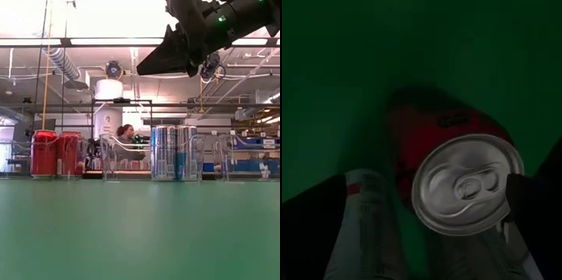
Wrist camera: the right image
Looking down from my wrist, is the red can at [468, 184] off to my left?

No.

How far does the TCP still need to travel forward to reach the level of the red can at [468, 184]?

Around 0.8 cm forward.

